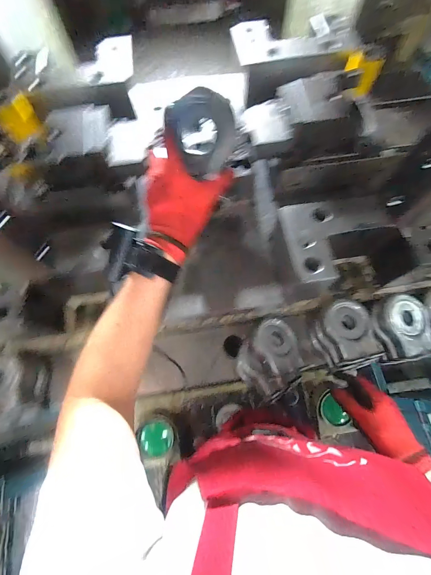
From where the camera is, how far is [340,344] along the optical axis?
0.504m

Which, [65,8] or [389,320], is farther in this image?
[65,8]

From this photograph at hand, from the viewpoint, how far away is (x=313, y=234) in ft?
1.357

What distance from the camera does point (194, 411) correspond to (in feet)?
1.827

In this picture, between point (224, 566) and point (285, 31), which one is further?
point (285, 31)

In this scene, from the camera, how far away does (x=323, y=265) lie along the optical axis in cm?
39.1

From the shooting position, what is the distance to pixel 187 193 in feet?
1.003

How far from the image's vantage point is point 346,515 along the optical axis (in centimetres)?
19.3

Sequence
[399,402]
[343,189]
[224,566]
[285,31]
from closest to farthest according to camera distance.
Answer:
[224,566] → [343,189] → [399,402] → [285,31]

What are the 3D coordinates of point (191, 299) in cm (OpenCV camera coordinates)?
(-4.5, 2.3, 51.0)

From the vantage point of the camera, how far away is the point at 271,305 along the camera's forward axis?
514mm

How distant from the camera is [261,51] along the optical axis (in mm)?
558

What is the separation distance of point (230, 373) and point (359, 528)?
1.259 ft

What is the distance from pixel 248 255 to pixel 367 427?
325mm

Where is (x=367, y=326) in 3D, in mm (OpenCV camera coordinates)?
(291, 75, 517)

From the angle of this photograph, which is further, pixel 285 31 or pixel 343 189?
pixel 285 31

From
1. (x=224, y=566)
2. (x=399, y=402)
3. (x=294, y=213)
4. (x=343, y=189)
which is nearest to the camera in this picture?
(x=224, y=566)

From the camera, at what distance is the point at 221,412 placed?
55.1 centimetres

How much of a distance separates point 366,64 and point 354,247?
35.3cm

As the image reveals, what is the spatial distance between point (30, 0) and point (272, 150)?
0.973 meters

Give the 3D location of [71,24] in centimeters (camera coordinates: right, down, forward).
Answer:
(-59.8, -109.1, 111.8)

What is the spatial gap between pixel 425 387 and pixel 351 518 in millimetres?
1372

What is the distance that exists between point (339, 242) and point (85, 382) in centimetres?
50.3
